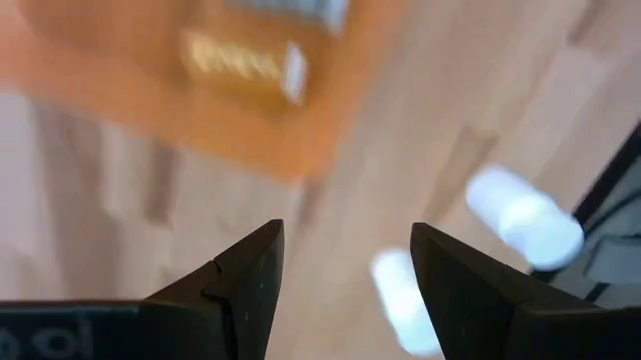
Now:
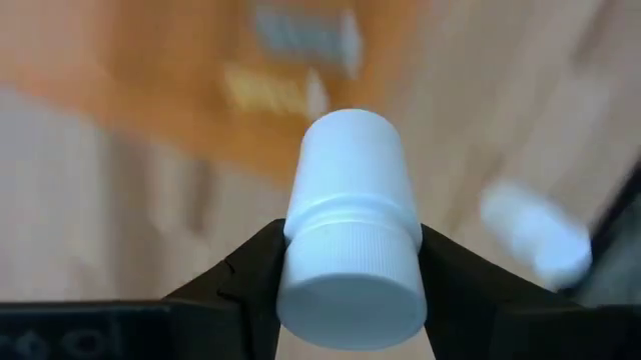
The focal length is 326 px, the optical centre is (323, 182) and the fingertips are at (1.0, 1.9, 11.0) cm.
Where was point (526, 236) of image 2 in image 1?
[515, 224]
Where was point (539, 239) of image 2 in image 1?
[528, 226]
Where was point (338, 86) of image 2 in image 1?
[321, 52]
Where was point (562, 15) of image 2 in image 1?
out of view
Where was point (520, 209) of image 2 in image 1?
[509, 195]
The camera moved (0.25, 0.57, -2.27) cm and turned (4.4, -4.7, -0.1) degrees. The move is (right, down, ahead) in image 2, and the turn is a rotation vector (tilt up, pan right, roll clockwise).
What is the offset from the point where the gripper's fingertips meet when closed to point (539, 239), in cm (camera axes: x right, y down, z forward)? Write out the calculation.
In image 1: (528, 226)
Lens distortion: small
With the camera's turn undone = (528, 226) rotated by (-4.4, 4.7, 0.1) degrees = (571, 256)
Disparity in x = 571 - 539 = 32 px
Pixels from centre = 571 - 323 = 248 px
Depth = (focal length * move right - pixels from centre * move ahead) / disparity = (326 * 0.25 - 248 * (-2.27)) / 32 = (81.5 - (-562.96)) / 32 = 644.46 / 32 = 20.1 cm
Right of the camera ≈ 13.5 cm
Down from the camera ≈ 3.5 cm
From the fingertips = (right, down, depth) - fingertips = (13.5, 3.5, 20.1) - (1.0, 1.9, 11.0) = (12.5, 1.6, 9.1) cm
Between the fingers? no
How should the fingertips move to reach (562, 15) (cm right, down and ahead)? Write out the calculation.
In image 1: out of view, so can't triangulate
Depth by eye ≈ 21.2 cm
Right of the camera ≈ 15.8 cm
Down from the camera ≈ -11.1 cm
From the fingertips = (right, down, depth) - fingertips = (15.8, -11.1, 21.2) - (1.0, 1.9, 11.0) = (14.8, -13.0, 10.2) cm
Between the fingers? no
